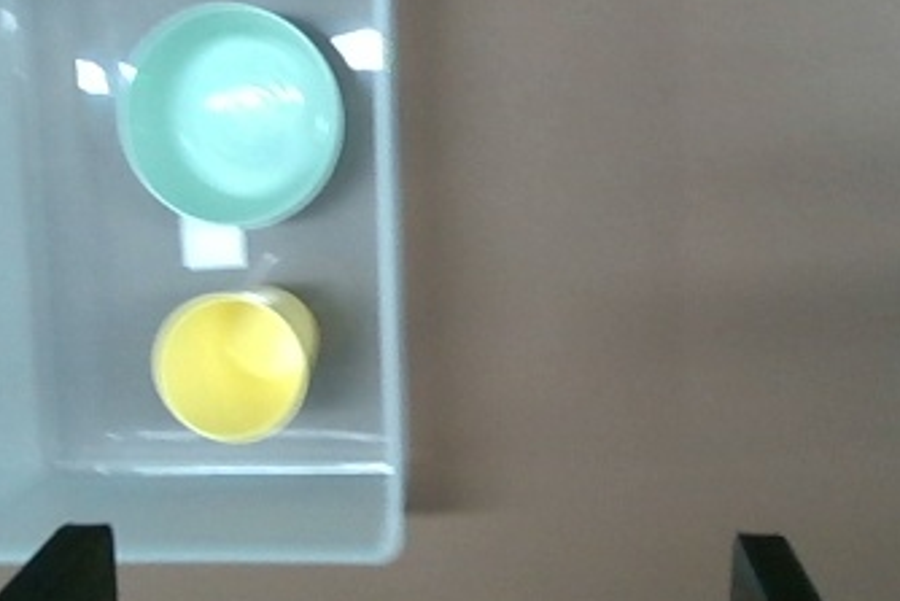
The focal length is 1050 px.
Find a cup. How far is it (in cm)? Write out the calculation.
Pixel: (235, 351)
Opposite edges: (234, 292), (234, 443)
Size in pixels = 443 - 292 = 151 px
Real size: about 8.0 cm
Distance = focal length * real size / size in pixels = 1050 * 8.0 / 151 = 55.6 cm
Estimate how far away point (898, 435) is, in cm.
60.6
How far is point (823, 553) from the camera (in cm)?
61.3
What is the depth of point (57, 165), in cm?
61.5
